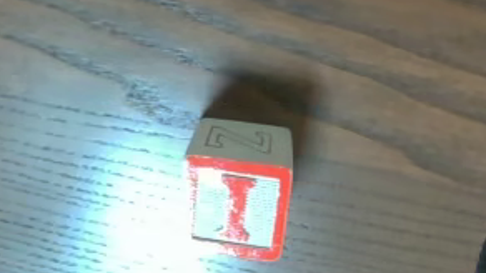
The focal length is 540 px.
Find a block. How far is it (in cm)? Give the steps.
Location: (240, 158)
Endpoints: (228, 253), (245, 122)
Apparent size = sqrt((245 - 228)**2 + (253 - 122)**2) = 132 px
Real size ~ 3.9 cm
Depth = focal length * real size / apparent size = 540 * 3.9 / 132 = 16.0 cm
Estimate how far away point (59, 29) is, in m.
0.174
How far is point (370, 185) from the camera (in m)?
0.175
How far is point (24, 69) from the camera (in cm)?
18.0
